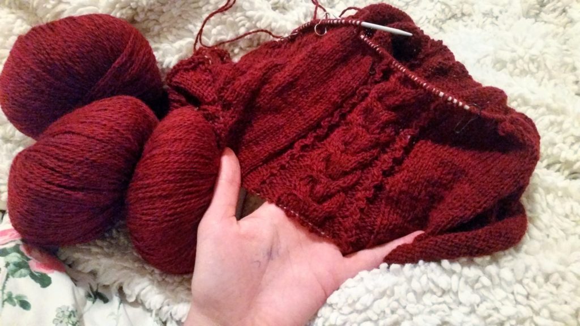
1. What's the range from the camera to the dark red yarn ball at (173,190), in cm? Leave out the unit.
54.2
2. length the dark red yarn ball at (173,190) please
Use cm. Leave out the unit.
14.0
